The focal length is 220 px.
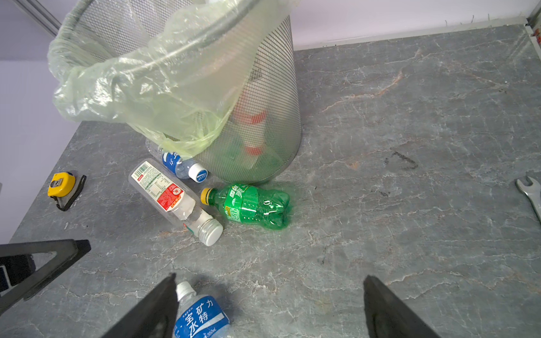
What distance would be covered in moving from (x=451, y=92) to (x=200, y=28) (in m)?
0.457

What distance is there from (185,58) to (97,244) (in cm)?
47.7

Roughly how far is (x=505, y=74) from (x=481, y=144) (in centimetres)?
15.4

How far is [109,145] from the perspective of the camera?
0.582m

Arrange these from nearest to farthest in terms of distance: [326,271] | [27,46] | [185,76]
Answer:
[185,76] → [326,271] → [27,46]

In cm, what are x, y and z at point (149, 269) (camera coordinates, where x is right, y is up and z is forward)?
(-22.5, -17.4, 40.0)

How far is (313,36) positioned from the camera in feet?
1.757

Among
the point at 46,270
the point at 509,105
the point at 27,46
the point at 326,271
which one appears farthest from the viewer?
the point at 27,46

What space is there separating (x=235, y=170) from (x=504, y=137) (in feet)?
1.415

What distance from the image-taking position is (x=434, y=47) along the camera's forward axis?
0.453 m

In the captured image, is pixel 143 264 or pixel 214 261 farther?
pixel 143 264

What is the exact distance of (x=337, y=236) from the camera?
0.344 m

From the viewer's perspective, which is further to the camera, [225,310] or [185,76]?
[225,310]

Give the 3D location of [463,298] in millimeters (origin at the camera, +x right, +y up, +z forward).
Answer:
(246, -154, 278)

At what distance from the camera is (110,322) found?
0.375 m

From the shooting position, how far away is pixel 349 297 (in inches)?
12.04

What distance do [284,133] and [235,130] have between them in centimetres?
9.9

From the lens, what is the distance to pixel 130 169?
52.2cm

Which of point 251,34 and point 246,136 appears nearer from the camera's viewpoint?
point 251,34

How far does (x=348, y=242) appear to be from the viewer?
0.336 meters

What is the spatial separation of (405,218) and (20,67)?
3.186 ft

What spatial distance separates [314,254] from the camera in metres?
0.341

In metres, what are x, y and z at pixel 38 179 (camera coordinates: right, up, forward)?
(-0.661, -0.029, 0.606)
